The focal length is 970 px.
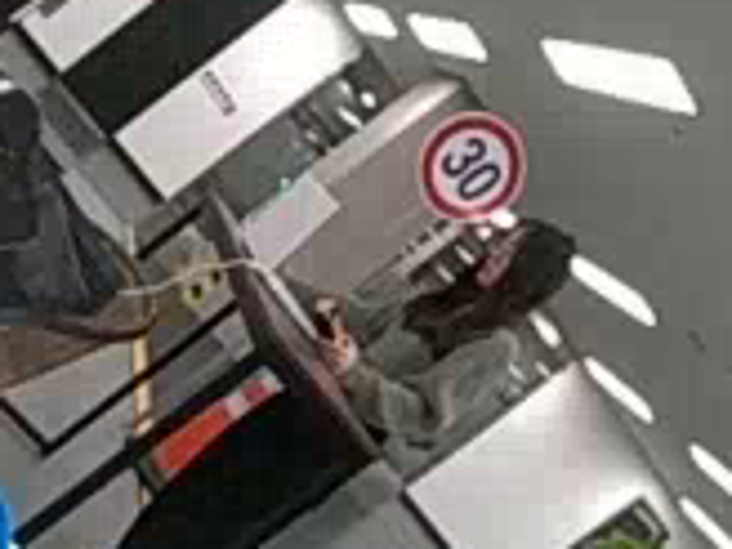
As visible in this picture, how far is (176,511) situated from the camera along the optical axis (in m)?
2.209

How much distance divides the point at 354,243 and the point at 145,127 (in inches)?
92.40

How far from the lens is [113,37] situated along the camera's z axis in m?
7.796

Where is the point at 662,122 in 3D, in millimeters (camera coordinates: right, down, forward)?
(1342, -699, 4566)

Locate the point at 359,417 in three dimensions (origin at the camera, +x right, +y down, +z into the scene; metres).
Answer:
(-0.023, 0.337, 2.313)

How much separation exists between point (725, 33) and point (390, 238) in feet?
11.446

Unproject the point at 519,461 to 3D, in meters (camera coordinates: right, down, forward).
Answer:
(1.315, 1.637, 8.687)

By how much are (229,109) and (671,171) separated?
4231mm

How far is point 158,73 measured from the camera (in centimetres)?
791.4

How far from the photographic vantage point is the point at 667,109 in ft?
14.476

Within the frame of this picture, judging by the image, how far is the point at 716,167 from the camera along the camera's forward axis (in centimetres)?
443.3

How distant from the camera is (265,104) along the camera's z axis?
8102 mm

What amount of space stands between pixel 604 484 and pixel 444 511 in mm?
1438

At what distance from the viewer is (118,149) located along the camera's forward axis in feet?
26.117

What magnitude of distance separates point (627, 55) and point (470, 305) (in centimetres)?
235.9

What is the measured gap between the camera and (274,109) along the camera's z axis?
8131 mm

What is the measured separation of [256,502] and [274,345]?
1.322 ft

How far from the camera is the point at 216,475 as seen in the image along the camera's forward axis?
2222 millimetres
